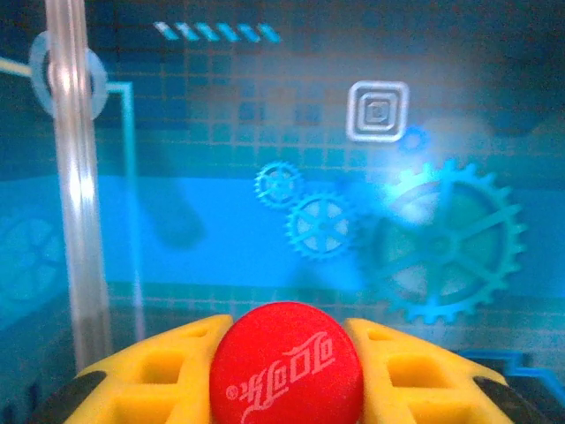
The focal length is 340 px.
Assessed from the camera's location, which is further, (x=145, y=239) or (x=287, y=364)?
(x=145, y=239)

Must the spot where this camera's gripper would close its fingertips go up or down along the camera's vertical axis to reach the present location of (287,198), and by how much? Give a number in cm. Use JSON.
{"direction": "up", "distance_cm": 5.6}

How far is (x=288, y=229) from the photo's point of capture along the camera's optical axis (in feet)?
1.937

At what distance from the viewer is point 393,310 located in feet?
2.016

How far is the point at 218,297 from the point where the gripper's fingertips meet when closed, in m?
0.551

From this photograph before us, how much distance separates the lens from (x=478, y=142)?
1.801 feet

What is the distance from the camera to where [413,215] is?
57.9cm

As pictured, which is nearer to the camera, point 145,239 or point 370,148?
point 370,148

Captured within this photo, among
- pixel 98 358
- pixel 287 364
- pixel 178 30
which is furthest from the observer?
pixel 98 358

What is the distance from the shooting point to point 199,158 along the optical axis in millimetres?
567

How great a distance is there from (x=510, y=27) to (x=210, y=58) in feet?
1.501

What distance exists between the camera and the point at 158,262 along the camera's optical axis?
60.7 cm

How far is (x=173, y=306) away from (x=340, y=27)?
0.546 metres

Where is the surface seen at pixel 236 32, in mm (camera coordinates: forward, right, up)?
(524, -71, 275)

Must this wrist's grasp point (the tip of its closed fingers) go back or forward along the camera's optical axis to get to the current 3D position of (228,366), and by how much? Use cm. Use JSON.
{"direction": "back", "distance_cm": 2.2}

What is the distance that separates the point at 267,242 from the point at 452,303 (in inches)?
13.62

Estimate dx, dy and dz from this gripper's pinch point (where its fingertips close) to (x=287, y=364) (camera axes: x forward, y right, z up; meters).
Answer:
(-0.024, 0.000, 0.003)

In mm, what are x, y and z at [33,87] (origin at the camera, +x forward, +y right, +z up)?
(471, -344, 171)

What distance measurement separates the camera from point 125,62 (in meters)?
0.535

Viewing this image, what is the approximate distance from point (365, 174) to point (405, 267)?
179 millimetres

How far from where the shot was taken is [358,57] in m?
0.528

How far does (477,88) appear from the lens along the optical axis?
1.744ft

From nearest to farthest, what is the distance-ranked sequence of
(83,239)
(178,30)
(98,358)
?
(178,30), (83,239), (98,358)

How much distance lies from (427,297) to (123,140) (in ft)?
1.927

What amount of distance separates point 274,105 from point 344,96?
111 mm

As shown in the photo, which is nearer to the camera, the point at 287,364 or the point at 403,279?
the point at 287,364

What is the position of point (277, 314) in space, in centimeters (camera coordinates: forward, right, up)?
(7.7, -0.1, -2.3)
